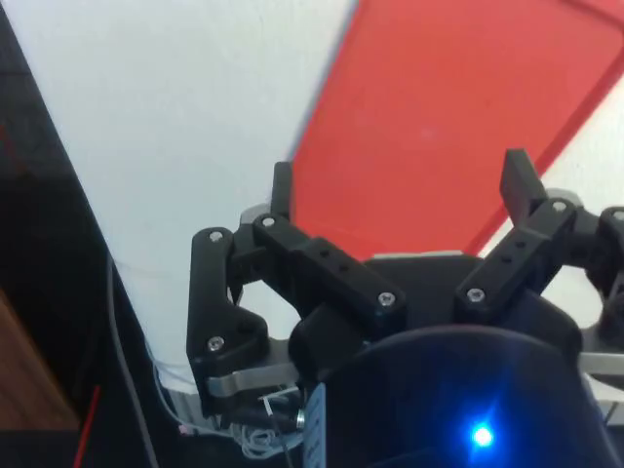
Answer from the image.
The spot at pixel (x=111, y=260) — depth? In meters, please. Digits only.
0.792
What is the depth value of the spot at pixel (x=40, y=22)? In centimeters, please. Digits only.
54.1
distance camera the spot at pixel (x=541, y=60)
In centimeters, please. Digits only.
55.7
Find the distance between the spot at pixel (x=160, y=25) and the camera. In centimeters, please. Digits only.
54.1
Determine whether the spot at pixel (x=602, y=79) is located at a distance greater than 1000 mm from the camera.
no
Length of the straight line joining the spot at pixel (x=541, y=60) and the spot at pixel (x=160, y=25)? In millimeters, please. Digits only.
352
